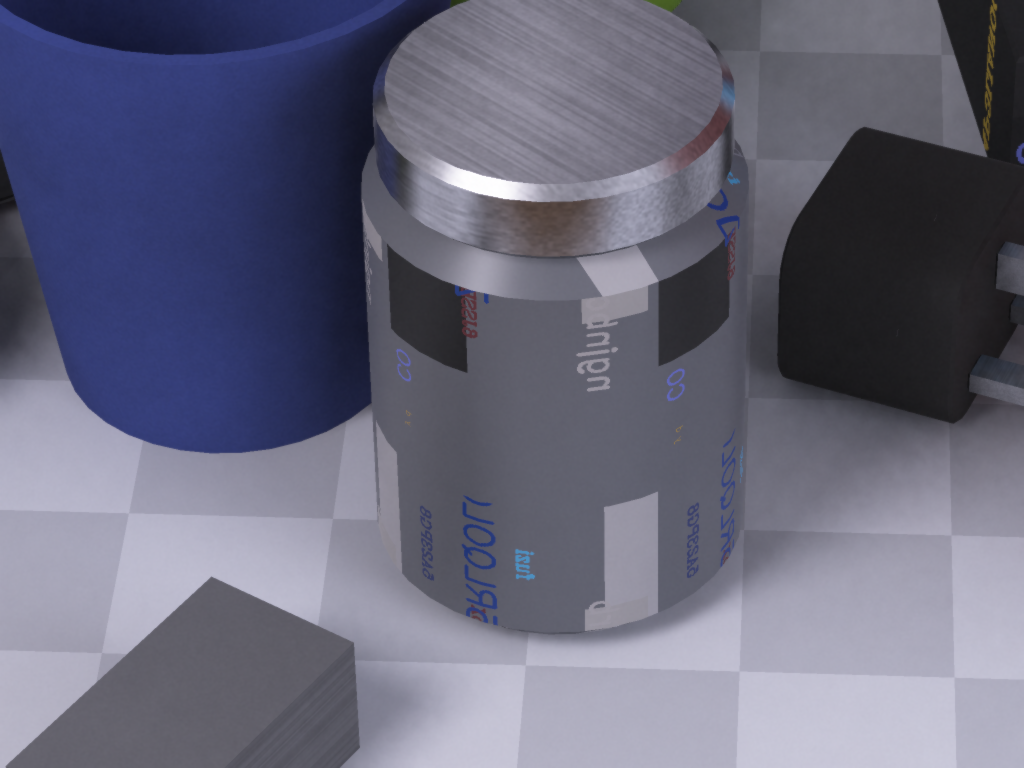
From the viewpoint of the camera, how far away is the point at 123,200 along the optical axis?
76.9 centimetres

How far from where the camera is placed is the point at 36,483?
2.653 feet

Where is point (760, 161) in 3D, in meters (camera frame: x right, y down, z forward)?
(0.049, -0.044, 0.880)

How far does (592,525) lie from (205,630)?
0.067 metres

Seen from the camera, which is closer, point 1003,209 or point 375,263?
point 375,263

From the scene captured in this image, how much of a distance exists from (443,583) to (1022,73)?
160 millimetres

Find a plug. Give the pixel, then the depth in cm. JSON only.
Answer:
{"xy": [906, 278], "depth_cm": 79.7}

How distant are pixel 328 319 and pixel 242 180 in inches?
1.68

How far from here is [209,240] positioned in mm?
773

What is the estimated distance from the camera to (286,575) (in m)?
0.788

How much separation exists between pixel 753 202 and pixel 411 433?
13.9 centimetres

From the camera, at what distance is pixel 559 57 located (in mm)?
738

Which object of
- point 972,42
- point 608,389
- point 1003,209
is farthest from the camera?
point 972,42

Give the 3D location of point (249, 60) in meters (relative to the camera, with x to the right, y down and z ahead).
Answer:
(-0.044, -0.054, 0.743)

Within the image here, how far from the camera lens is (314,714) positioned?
0.736 m

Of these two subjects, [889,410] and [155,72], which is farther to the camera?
[889,410]

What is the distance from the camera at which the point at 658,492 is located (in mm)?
753

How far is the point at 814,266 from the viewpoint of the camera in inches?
31.59
